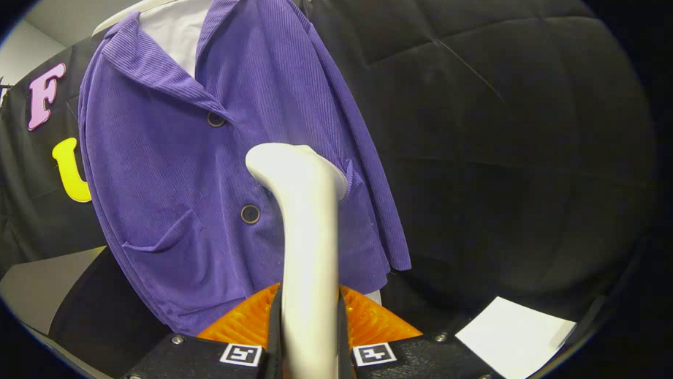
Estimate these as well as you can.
<question>Let me know the depth of the steamer at (306, 254).
a. 0.065 metres
b. 0.119 metres</question>
<answer>b</answer>
<question>How much is the distance from the point at (230, 88) to the steamer at (306, 254)?
a. 0.339 metres
b. 0.505 metres
c. 0.755 metres
d. 0.227 metres</question>
<answer>d</answer>
<question>camera to the point at (230, 88) longer than camera to the point at (430, 249)?
a. No
b. Yes</question>
<answer>a</answer>
<question>how far away is the point at (324, 301) from the point at (430, 249)
a. 2.377 metres
b. 0.781 metres
c. 1.363 metres
d. 0.448 metres</question>
<answer>b</answer>
<question>Measure how far the point at (218, 33) and the point at (452, 107) are from each other.
a. 0.347 metres
b. 0.562 metres
c. 0.133 metres
d. 0.215 metres</question>
<answer>b</answer>
